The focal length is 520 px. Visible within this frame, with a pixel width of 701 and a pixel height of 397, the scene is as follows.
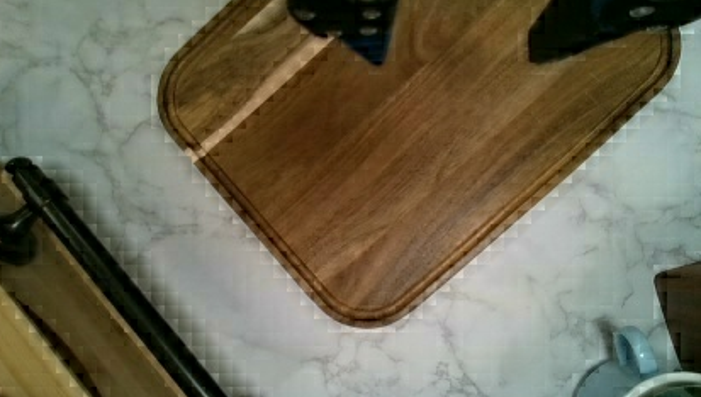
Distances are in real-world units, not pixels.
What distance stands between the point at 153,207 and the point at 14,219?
0.113 meters

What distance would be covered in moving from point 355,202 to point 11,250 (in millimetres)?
265

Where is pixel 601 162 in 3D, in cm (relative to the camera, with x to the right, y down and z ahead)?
(21.3, -3.1, 44.4)

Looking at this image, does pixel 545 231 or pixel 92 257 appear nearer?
pixel 92 257

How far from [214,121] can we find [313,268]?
0.159m

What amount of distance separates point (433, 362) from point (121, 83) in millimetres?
382

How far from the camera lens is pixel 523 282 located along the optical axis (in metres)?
0.447

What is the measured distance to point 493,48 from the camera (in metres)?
0.448

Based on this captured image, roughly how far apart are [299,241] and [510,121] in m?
0.207

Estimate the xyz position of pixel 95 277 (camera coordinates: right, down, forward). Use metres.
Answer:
(-0.188, 0.058, 0.391)

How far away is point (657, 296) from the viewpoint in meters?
0.435

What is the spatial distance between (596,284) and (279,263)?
10.71 inches

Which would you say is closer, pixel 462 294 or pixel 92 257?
pixel 92 257

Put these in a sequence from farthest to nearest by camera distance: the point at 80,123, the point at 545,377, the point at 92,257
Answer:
the point at 80,123 → the point at 545,377 → the point at 92,257

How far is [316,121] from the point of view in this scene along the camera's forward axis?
45.9 cm

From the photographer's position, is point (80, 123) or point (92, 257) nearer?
point (92, 257)

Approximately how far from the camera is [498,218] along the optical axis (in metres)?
0.442

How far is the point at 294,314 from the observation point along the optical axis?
463 millimetres

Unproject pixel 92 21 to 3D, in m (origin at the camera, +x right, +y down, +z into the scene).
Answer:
(-0.247, -0.170, 0.504)

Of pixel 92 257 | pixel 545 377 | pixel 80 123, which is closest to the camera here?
pixel 92 257

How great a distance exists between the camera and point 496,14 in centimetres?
45.0

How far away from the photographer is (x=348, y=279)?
0.447 meters

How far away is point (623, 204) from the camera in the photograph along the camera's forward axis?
441 mm
